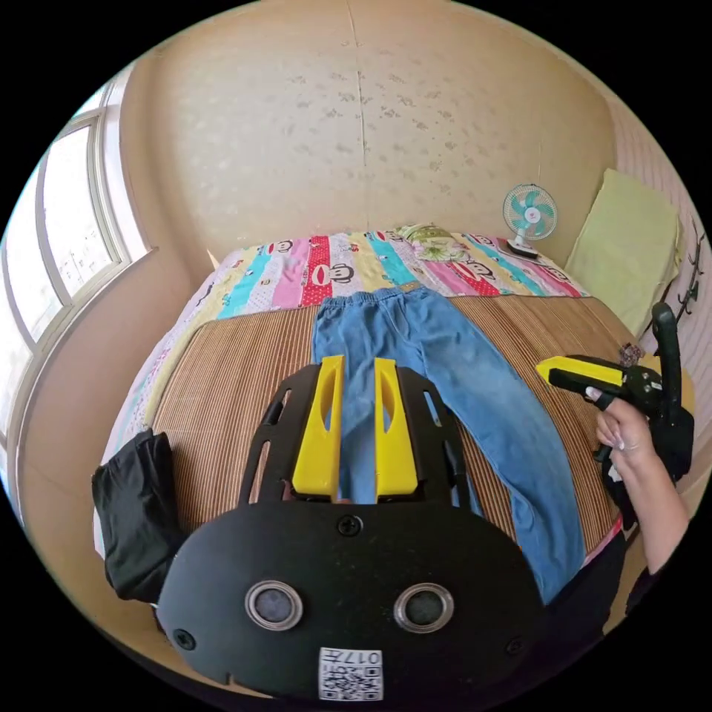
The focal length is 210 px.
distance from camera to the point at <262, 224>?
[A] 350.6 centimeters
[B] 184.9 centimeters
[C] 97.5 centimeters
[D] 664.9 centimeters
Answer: C
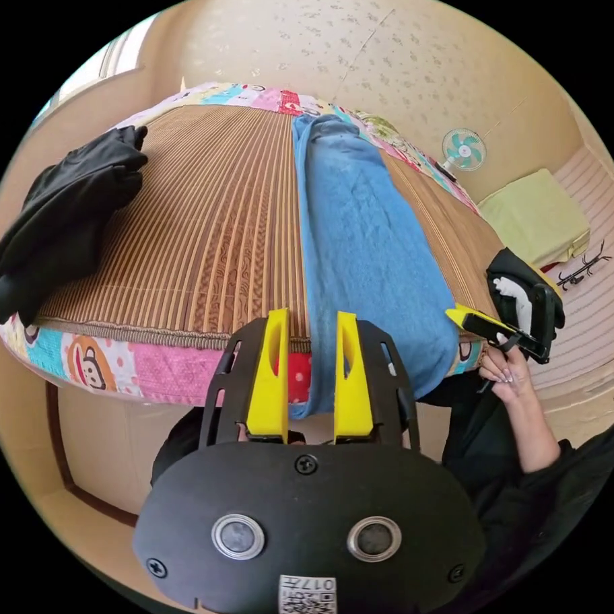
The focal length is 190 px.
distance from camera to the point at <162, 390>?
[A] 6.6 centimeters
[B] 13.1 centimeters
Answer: B
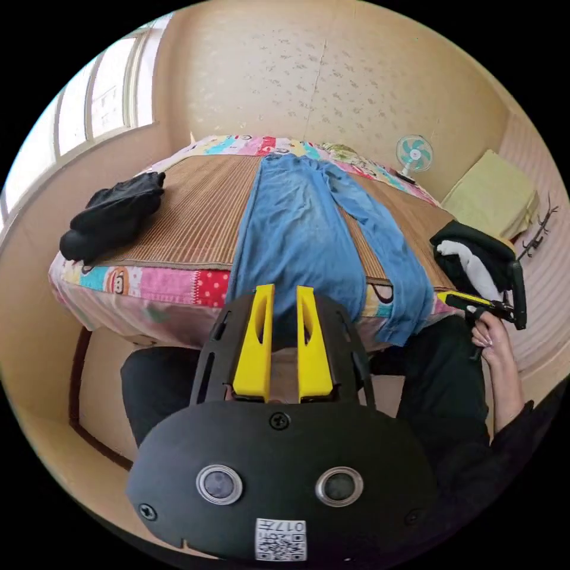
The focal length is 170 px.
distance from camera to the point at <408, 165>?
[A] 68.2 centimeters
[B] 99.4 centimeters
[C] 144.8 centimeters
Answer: B
